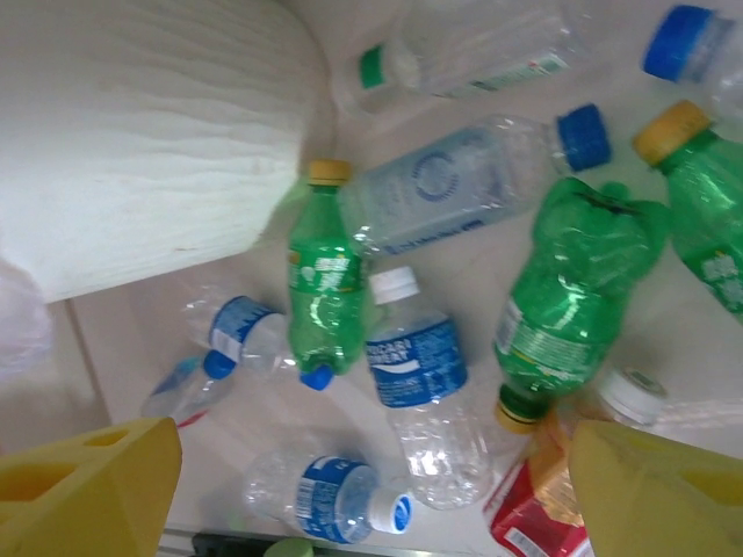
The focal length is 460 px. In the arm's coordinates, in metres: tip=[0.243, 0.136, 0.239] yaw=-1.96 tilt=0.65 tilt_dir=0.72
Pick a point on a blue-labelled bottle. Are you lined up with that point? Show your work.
Blue-labelled bottle: at (418, 376)
Where the gripper would land if it went straight down: (559, 293)
Gap right in the image ≈ -0.080 m
Gap up in the image ≈ -0.066 m
Image right, in the arm's axes = (cos(yaw), sin(yaw)) = (cos(-1.96), sin(-1.96)) = (-0.379, -0.925)
Image up, in the arm's axes = (-sin(yaw), cos(yaw)) = (0.925, -0.379)
Move = gap right × image right + gap up × image up = -0.080 × (-0.379, -0.925) + (-0.066) × (0.925, -0.379) = (-0.031, 0.099) m
New position = tip + move = (0.243, 0.136) + (-0.031, 0.099) = (0.212, 0.235) m
Length of the move = √((-0.031)² + 0.099²) = 0.104 m
Lined up (within 0.02 m)? 0.104 ≥ 0.02, so no
